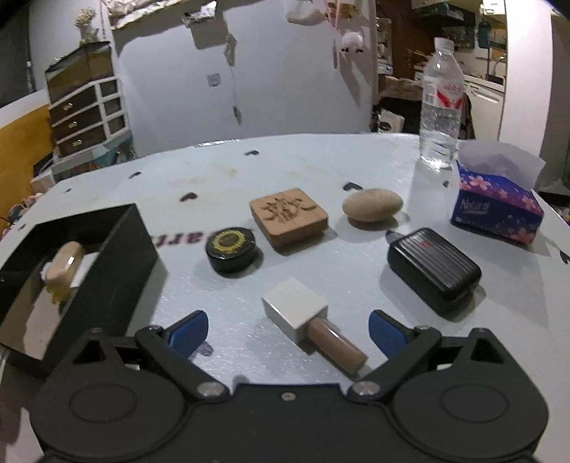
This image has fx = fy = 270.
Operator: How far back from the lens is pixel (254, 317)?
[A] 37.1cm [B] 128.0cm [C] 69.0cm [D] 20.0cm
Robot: D
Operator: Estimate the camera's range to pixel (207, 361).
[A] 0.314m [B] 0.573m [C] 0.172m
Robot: C
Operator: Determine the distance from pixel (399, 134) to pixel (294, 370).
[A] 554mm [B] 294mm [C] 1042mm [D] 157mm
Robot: A
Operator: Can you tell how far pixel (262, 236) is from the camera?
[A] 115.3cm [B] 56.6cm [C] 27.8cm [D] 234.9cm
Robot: C
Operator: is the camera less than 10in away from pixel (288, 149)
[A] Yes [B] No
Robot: B
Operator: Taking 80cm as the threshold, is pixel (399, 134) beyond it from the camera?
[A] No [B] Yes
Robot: A
